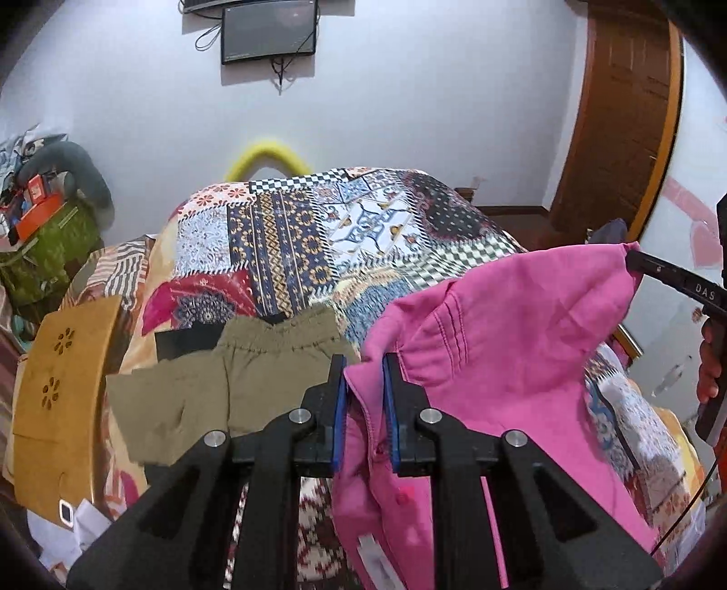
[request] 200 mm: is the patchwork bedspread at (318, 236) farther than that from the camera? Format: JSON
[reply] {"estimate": true}
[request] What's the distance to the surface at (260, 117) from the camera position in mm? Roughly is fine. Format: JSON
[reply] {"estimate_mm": 1015}
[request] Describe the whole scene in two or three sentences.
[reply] A black gripper in the foreground is over a bed with a patterned patchwork cover, and a second black gripper reaches in from the right to hold a piece of pink fabric. An olive-coloured garment lies on the bed to the left of the pink fabric. Behind the bed are a pale wall with a dark screen-like panel and a brown wooden door.
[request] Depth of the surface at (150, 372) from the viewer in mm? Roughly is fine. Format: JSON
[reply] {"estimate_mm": 294}
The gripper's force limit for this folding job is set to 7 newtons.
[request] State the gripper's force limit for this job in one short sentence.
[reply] The gripper's force limit is 7 newtons.
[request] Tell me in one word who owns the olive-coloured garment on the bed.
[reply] Unknown; the photo can't show who owns it.
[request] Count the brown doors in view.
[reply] One door.
